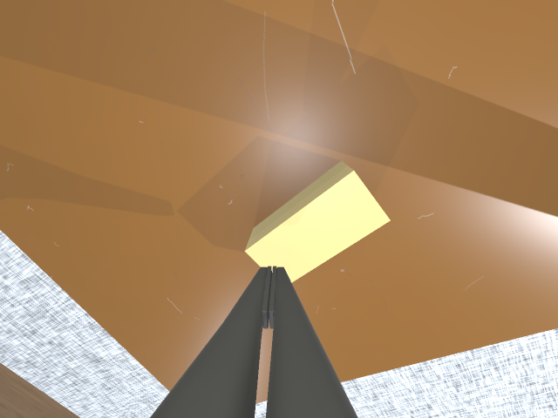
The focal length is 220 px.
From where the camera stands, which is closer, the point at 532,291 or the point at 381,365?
the point at 532,291

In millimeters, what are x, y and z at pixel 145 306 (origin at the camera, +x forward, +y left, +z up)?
(222, 137, -99)

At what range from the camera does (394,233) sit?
0.577ft

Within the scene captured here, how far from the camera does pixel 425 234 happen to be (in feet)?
0.573

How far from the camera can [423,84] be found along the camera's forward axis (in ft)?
0.450

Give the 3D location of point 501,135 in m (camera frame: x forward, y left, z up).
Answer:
(0.145, -0.149, 0.049)

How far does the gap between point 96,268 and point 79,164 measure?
0.101 meters

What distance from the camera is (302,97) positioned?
14.4 cm

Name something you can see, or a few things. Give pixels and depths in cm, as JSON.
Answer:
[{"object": "block", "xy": [316, 223], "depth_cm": 13.8}]

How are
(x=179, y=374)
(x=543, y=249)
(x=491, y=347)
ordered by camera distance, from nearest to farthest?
(x=543, y=249), (x=491, y=347), (x=179, y=374)

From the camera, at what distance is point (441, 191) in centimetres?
16.1

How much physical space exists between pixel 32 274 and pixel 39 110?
0.166m

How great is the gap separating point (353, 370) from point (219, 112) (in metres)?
0.288

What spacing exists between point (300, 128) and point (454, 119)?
0.334 ft

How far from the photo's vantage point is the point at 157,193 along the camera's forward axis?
175 mm

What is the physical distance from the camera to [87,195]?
18.0 cm

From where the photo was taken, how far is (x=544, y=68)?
0.131 meters

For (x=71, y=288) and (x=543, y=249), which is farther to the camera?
(x=71, y=288)
